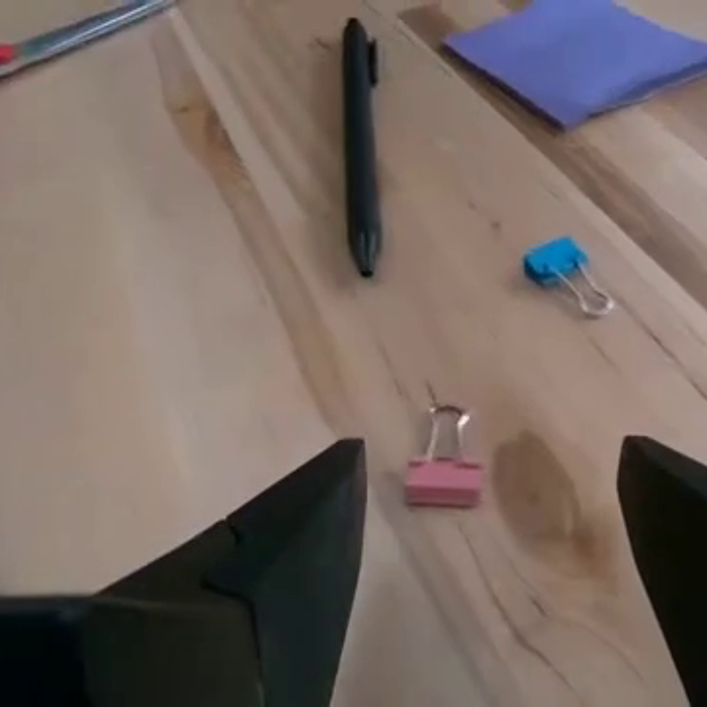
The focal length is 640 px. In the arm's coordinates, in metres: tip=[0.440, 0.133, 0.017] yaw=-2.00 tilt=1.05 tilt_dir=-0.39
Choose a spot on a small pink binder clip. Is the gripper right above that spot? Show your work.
Small pink binder clip: pixel (444, 468)
Where the gripper would land: (505, 525)
Offset right in the picture ≈ -0.012 m
Offset up in the picture ≈ 0.012 m
Picture right, in the arm's axes = (cos(yaw), sin(yaw)) = (cos(-2.00), sin(-2.00)) = (-0.416, -0.909)
Picture up, in the arm's axes = (-sin(yaw), cos(yaw)) = (0.909, -0.416)
Move = offset right × picture right + offset up × picture up = -0.012 × (-0.416, -0.909) + 0.012 × (0.909, -0.416) = (0.016, 0.006) m
Target = tip + move = (0.440, 0.133) + (0.016, 0.006) = (0.456, 0.139) m
Length of the move = √(0.016² + 0.006²) = 0.017 m
Lined up (within 0.02 m)? 0.017 < 0.02, so yes
